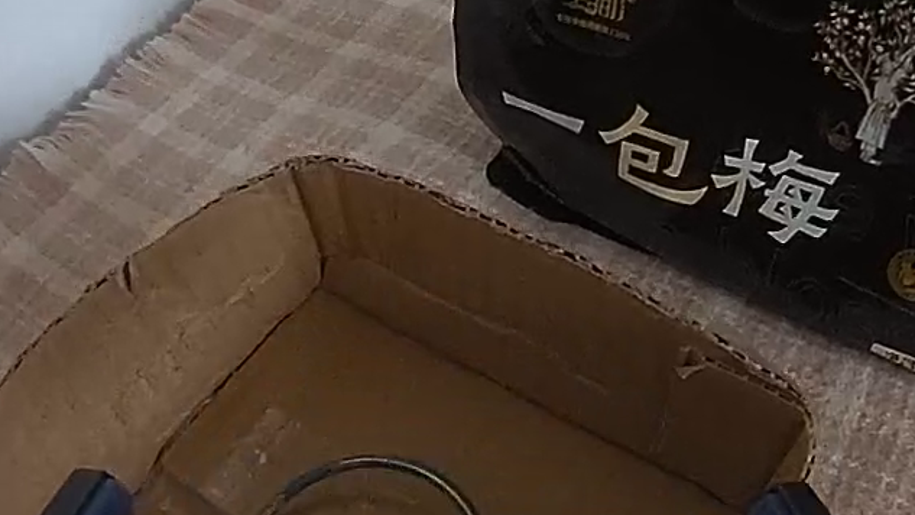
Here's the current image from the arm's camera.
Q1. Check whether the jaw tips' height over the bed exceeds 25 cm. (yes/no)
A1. No

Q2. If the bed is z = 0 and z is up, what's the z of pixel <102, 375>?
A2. 4.3 cm

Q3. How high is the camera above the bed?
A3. 23.4 cm

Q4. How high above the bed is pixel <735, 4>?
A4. 9.8 cm

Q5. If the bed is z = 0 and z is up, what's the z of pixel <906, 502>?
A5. 0.0 cm

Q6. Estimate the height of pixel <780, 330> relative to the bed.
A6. 0.0 cm

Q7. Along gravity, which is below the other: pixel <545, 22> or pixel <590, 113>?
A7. Pixel <590, 113>

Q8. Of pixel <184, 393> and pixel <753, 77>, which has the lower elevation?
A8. Pixel <184, 393>

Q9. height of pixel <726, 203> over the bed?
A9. 3.6 cm

